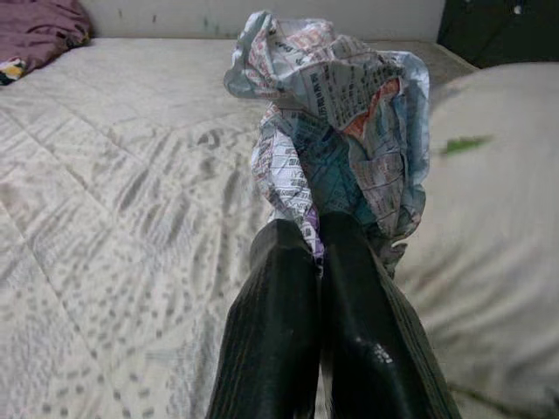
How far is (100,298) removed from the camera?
1.174ft

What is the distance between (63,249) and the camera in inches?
16.39

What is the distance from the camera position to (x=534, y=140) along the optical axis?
12.03 inches

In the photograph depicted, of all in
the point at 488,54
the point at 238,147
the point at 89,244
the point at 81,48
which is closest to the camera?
the point at 89,244

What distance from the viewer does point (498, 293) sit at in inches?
9.27

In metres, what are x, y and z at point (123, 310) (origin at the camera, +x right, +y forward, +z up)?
(-0.152, 0.347, -0.100)

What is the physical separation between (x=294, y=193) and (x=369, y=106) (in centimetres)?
3.2

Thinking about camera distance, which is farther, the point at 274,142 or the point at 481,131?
the point at 481,131

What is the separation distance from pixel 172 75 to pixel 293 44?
94.3cm

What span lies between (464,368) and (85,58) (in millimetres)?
1216

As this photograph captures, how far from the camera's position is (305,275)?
0.07 meters

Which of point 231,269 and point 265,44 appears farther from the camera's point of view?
point 231,269

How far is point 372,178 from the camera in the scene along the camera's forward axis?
9.8 centimetres

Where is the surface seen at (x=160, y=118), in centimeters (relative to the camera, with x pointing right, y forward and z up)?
(-24.2, 72.0, 18.2)

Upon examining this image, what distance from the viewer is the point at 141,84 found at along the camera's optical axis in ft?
2.88

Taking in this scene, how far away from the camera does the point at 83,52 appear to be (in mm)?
1115

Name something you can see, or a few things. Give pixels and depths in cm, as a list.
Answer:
- crumpled paper (336,113): 9.1 cm

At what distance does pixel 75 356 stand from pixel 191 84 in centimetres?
72.1
